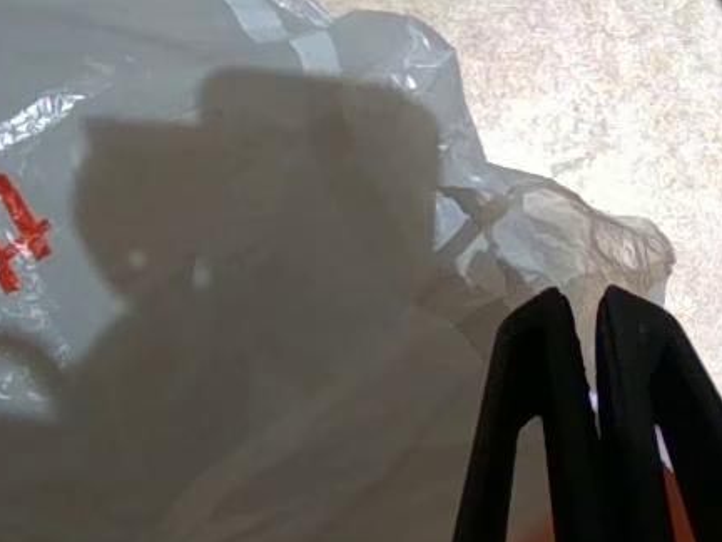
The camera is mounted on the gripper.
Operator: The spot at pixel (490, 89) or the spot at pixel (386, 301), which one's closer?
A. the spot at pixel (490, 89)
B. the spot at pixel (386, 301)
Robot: B.
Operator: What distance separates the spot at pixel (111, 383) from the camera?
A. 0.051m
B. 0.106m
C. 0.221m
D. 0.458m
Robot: C.
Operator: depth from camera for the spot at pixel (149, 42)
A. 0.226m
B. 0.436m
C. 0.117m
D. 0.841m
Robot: A.
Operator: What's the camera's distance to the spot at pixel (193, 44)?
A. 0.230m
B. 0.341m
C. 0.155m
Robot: A.
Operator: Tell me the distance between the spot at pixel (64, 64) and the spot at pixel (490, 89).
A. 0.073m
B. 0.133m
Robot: B.
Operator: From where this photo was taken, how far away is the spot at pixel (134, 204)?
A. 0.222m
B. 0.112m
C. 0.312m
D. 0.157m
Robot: A.
